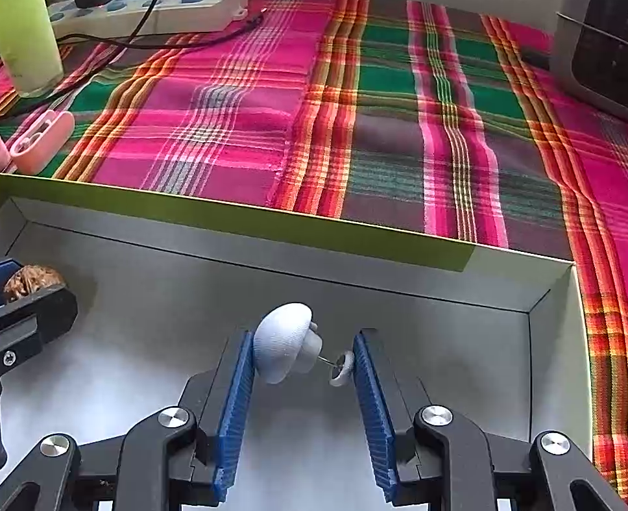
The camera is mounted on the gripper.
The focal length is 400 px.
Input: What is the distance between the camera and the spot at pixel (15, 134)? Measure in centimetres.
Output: Its depth is about 21.6 cm.
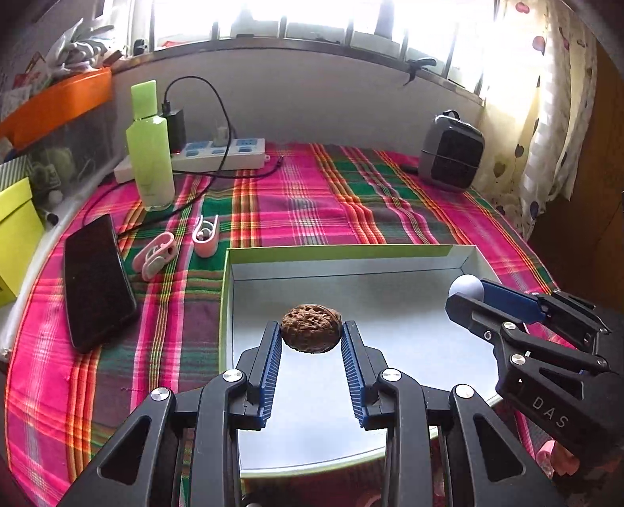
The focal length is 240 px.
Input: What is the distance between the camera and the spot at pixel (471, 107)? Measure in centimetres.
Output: Its depth is about 50.1 cm.
